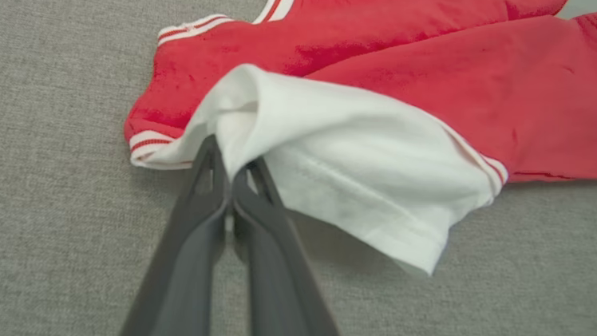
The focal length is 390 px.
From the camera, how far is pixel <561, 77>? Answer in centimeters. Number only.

29.0

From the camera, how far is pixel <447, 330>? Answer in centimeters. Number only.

18.1

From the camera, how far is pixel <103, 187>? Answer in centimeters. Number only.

14.3

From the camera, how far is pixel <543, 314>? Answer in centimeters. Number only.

20.7

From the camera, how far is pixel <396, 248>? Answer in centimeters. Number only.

15.3

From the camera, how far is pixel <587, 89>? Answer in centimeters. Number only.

29.6

